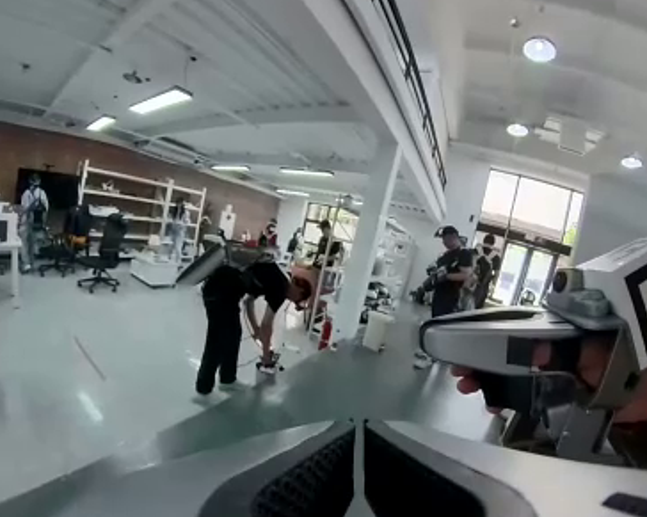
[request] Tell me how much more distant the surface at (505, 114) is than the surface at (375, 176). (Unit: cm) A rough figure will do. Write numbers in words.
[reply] Two hundred seventy-seven centimetres
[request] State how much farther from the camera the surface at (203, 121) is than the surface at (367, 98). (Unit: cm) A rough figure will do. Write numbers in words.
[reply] One hundred eighty-seven centimetres
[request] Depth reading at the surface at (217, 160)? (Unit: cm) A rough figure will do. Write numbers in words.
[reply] Five hundred sixty-one centimetres
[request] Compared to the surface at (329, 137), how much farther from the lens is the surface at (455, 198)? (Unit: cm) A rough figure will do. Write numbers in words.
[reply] Three hundred five centimetres
